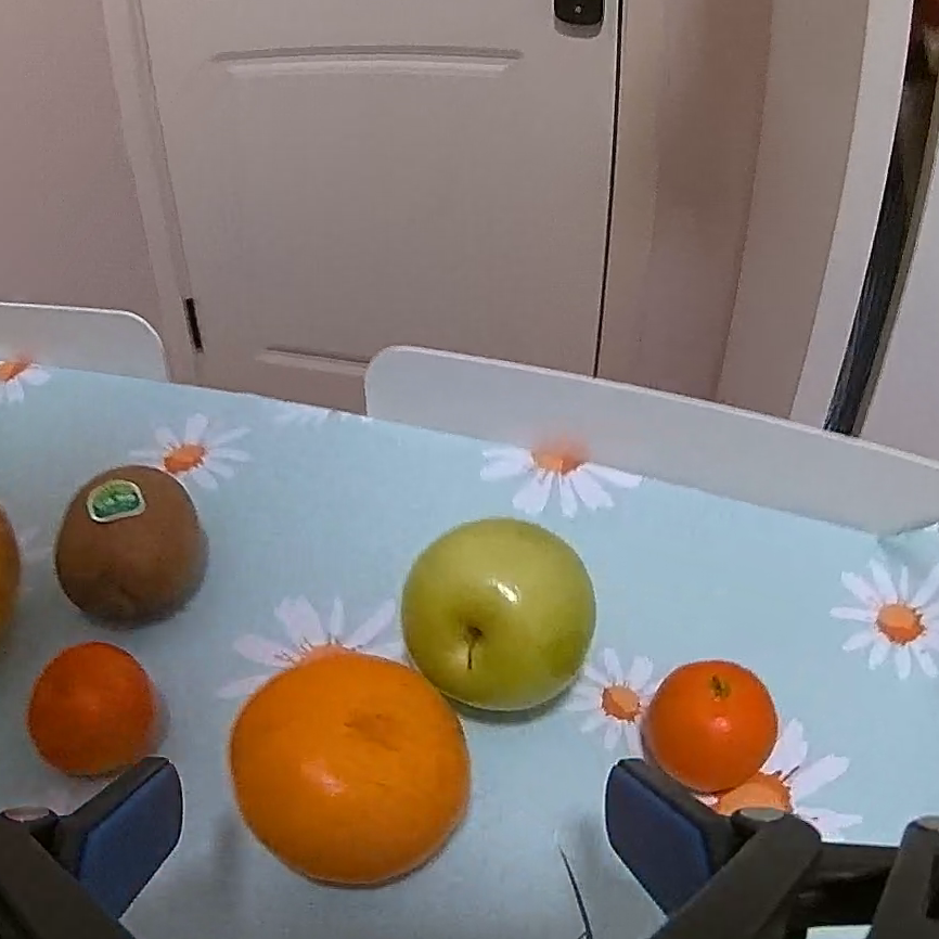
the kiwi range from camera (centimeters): 25.0
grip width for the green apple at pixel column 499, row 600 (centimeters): 5.3
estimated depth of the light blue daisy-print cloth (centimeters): 23.5
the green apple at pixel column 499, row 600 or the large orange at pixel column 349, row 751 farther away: green apple
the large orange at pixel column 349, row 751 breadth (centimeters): 5.8
